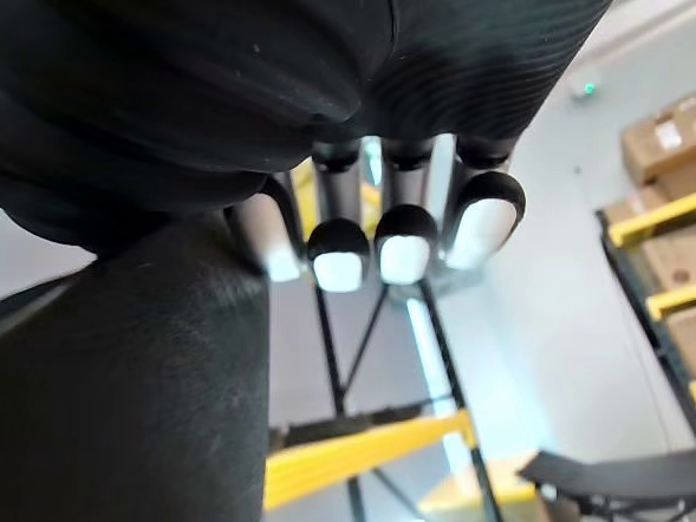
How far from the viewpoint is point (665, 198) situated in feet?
4.94

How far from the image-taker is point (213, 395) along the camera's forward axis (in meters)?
0.07

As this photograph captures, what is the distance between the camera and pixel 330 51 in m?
0.05

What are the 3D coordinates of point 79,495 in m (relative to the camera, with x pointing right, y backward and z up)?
(-0.038, -0.048, -0.033)

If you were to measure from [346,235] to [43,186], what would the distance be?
7.4cm

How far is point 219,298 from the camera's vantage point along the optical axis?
77 mm

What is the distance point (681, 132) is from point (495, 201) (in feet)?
6.15

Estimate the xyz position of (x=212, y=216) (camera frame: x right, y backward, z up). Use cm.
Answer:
(-3.4, -9.1, 1.1)

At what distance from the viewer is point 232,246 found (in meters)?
0.10

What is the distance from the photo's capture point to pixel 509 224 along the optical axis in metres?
0.10

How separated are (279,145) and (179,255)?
0.03 meters

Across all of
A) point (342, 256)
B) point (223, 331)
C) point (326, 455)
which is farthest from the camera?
point (326, 455)

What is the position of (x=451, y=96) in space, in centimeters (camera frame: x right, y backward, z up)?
(2.1, -7.5, 3.3)

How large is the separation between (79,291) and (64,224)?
0.01 m

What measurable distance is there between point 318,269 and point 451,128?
56 millimetres

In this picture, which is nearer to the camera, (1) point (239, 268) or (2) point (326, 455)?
(1) point (239, 268)

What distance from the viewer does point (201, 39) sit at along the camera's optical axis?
4.4 cm

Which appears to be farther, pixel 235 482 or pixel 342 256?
pixel 342 256

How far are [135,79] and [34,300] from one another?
40 millimetres

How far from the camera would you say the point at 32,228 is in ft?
0.21

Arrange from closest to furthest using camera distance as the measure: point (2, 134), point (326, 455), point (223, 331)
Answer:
point (2, 134) → point (223, 331) → point (326, 455)

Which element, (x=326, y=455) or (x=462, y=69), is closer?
(x=462, y=69)

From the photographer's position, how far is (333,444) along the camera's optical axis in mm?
487
